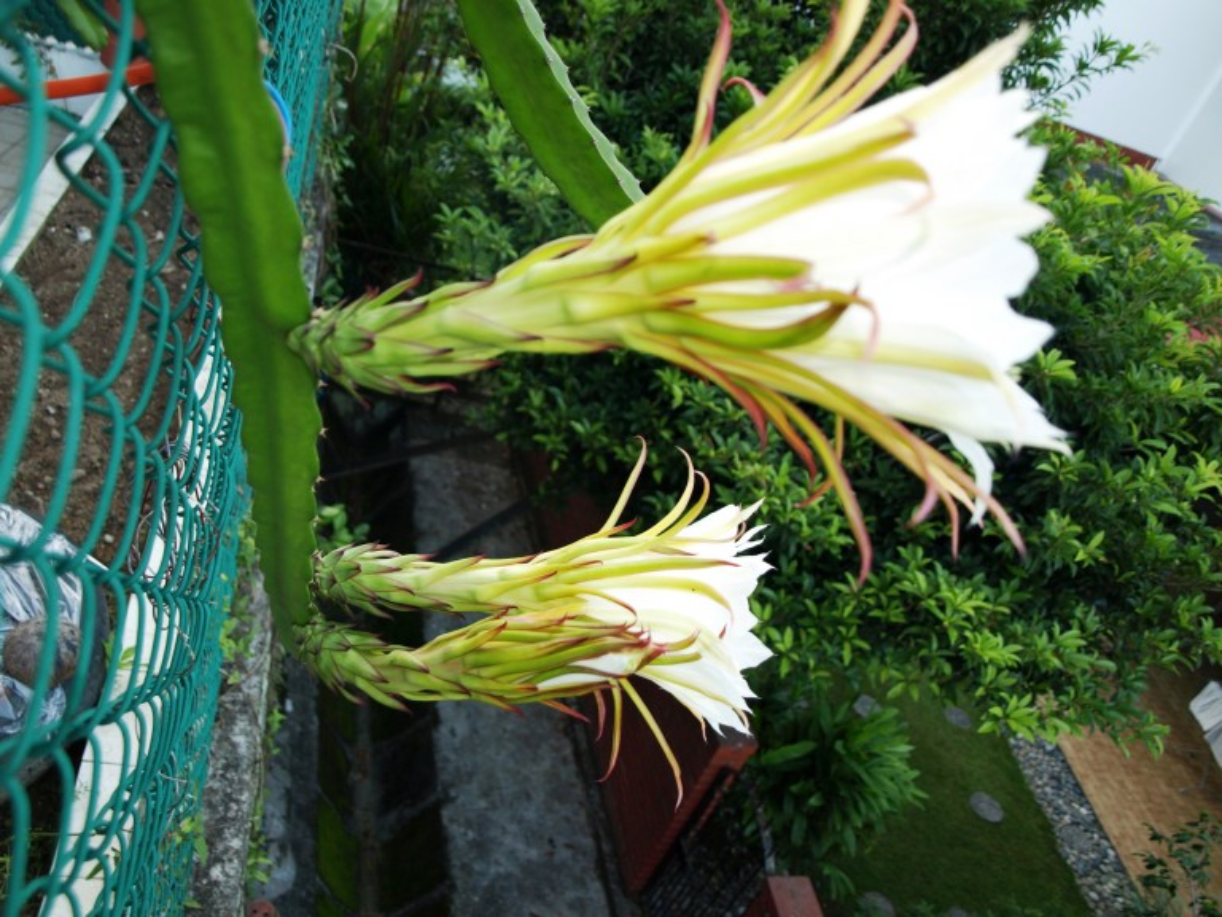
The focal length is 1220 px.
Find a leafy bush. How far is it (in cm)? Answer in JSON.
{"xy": [832, 780], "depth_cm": 363.6}
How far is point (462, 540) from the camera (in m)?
4.584
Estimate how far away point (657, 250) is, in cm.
151.3
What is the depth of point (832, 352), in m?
1.467
